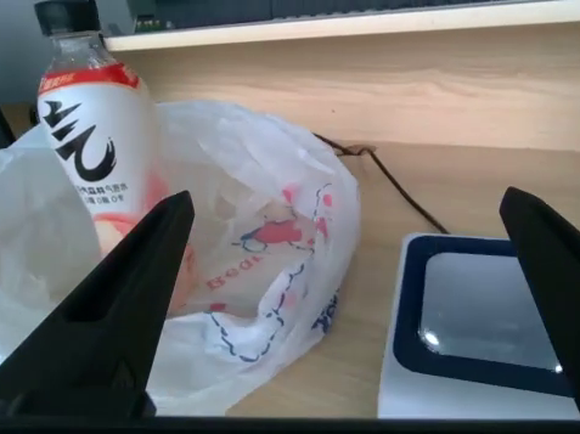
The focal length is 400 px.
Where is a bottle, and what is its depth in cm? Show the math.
Location: (96, 105)
Edge pixels: (47, 140), (147, 91)
Span in the image = √((147 - 47)² + (140 - 91)²) = 111 px
Real span ≈ 6.5 cm
Distance from the camera = focal length · real span / span in the image = 400 · 6.5 / 111 = 23.4 cm
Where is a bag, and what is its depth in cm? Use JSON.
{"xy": [269, 182], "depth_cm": 40.0}
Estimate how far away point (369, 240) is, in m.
0.37
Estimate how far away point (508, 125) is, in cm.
51.1
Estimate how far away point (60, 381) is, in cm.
6.2
